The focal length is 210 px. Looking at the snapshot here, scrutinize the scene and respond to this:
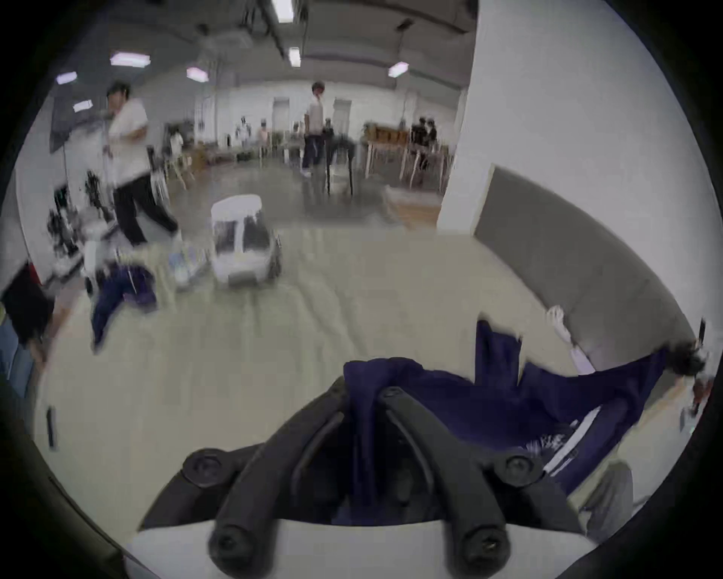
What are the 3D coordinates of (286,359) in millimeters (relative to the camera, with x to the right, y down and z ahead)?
(-149, 136, 393)

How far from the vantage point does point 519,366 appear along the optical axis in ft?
1.348

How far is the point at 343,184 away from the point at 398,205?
80.5 centimetres

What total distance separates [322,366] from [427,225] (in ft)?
7.007

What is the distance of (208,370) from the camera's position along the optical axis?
339 mm

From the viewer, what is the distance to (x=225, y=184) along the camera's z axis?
3.141 meters

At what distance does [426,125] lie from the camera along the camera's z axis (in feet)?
14.750

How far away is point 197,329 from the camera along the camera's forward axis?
1.321ft

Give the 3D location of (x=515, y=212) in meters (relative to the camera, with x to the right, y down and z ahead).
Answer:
(0.649, -0.331, 0.713)

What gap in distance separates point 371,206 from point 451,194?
1.438 m

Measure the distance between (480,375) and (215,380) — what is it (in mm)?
541

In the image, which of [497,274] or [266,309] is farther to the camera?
[497,274]

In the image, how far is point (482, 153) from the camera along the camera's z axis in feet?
2.972

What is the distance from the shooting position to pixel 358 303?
531 millimetres

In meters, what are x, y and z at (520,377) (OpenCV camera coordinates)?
(0.375, 0.205, 0.390)

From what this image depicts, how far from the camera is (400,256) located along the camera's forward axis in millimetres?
728

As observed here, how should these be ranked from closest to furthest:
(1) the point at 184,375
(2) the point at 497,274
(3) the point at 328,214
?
(1) the point at 184,375 → (2) the point at 497,274 → (3) the point at 328,214

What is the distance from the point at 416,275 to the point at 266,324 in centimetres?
45.1

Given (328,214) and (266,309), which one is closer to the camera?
(266,309)

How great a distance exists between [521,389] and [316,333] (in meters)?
0.475

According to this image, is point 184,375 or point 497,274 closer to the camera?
point 184,375

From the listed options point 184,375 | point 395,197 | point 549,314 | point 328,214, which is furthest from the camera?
point 395,197

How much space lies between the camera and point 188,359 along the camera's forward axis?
1.129 feet
